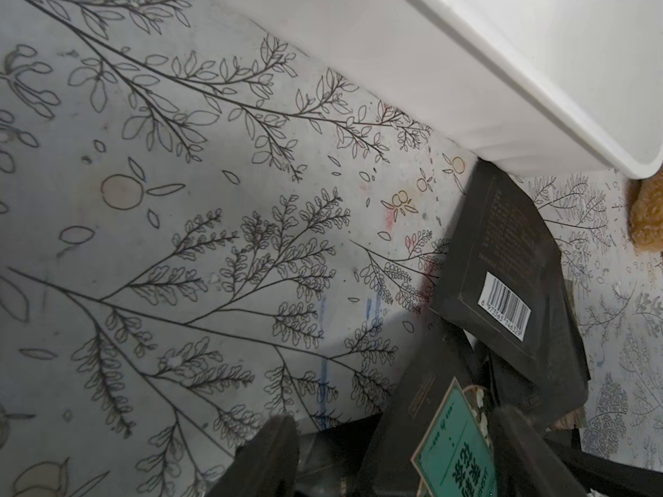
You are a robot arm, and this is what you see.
Question: Of the spot at (272, 332) and the spot at (564, 239), which sits deeper in the scene?
Answer: spot at (564, 239)

Question: Depth check: which is nearer the camera, the spot at (312, 246) or the spot at (440, 326)?
Answer: spot at (312, 246)

Question: what is distance between the spot at (564, 239) and the spot at (209, 35)
Give it in centimetres. Leave out the unit.
Answer: 22.6

Question: Is the camera more than 20 cm away from the spot at (58, 431)? (yes/no)
Answer: No

Question: Compute the depth of the spot at (209, 35) in camera coordinates. Give it in centimetres. Leave out the unit.
Answer: 11.5

Question: Tell me the distance from the viewpoint to the spot at (325, 183). Give it in centimetres. Leave out the unit.
Answer: 13.3

